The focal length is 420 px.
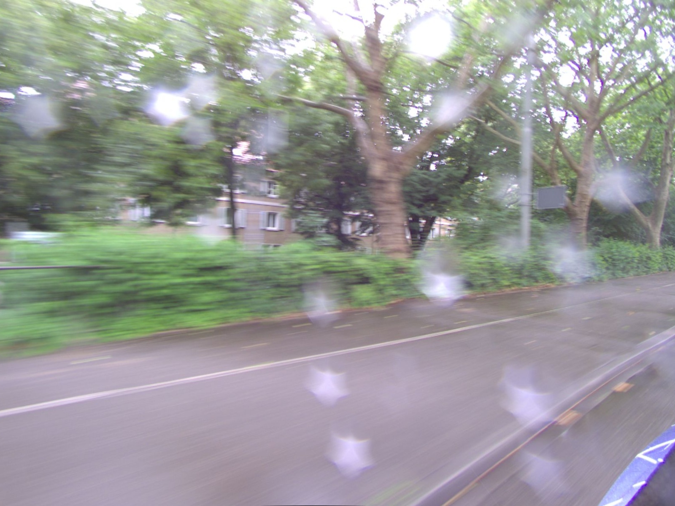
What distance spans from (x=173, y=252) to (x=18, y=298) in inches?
81.0

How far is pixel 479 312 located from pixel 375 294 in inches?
85.5

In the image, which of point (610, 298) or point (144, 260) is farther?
point (610, 298)

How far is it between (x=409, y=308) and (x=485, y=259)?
3.91 m

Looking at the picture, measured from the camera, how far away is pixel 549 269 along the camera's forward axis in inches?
592

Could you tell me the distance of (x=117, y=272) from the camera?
586 cm

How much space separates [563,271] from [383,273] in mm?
8874

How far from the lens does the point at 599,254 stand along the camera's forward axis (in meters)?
17.4

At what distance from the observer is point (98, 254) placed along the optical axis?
572 centimetres

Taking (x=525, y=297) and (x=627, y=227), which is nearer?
(x=525, y=297)

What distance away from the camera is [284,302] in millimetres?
7932

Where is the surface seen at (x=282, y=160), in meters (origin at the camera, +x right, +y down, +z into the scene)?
(-2.34, -3.74, 17.41)

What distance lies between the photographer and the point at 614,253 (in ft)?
60.6

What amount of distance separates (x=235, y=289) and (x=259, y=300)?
0.46m

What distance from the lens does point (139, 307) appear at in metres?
6.12

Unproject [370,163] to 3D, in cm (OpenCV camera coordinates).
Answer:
(87, -232, 1134)

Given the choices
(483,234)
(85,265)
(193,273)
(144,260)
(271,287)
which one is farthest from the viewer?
(483,234)

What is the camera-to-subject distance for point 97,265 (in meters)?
5.75

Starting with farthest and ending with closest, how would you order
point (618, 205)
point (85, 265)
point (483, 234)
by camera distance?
point (618, 205) → point (483, 234) → point (85, 265)

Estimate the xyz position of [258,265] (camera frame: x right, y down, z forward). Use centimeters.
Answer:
(-140, 21, 739)

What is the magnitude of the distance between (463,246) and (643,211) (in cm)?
1791

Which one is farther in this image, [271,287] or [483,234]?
[483,234]

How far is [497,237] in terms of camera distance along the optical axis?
15.9 meters
